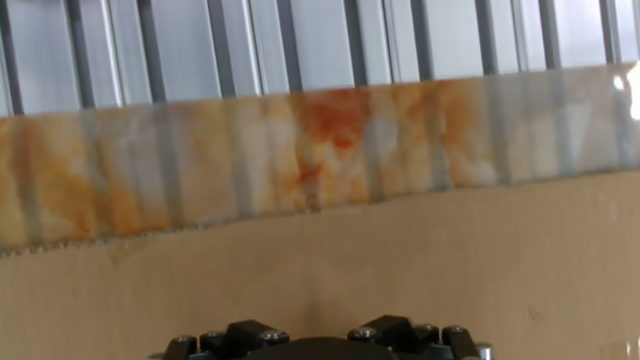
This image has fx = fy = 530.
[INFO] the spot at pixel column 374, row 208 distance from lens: 0.318 metres
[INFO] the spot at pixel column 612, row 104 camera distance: 0.336 metres
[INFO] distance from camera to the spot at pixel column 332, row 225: 0.316 metres
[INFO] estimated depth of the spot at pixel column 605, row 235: 0.331 metres
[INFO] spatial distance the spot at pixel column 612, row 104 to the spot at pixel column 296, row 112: 0.201 metres
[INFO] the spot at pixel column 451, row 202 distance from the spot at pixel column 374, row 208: 0.048 metres
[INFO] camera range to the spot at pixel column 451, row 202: 0.323 metres
